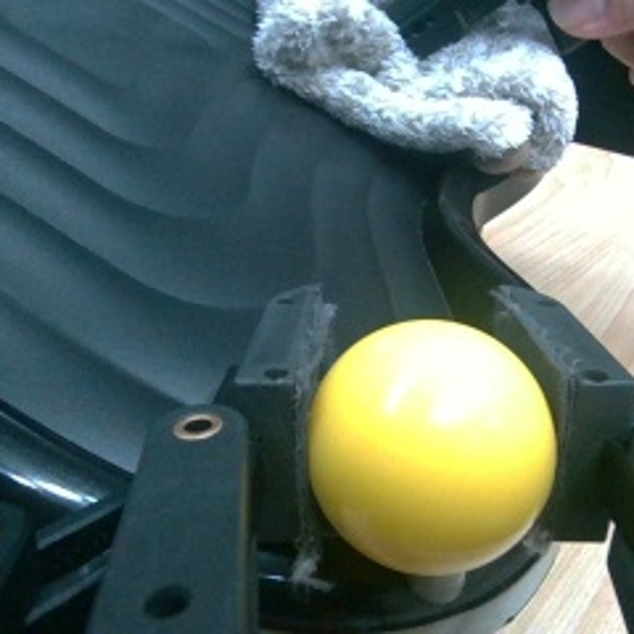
Input: The yellow ball — how wide is it in reality?
Output: 3.4 centimeters
Input: What's the distance from my viewpoint to the yellow ball?
Output: 7.4 centimeters
